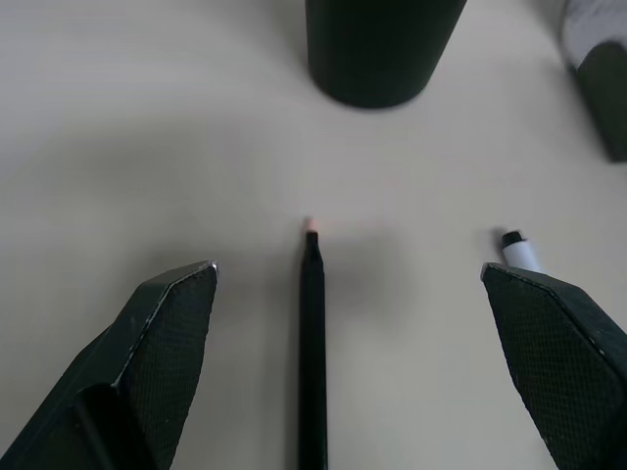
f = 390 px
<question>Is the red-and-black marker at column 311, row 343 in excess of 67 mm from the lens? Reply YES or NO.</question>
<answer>YES</answer>
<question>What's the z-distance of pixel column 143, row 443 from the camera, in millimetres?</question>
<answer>Around 62 mm</answer>
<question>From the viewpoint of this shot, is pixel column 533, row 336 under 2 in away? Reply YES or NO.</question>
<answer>NO</answer>
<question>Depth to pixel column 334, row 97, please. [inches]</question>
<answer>Around 7.0 in</answer>
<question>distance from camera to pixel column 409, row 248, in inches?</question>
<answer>Around 5.8 in</answer>
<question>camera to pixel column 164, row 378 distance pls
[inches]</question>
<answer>Around 2.7 in</answer>
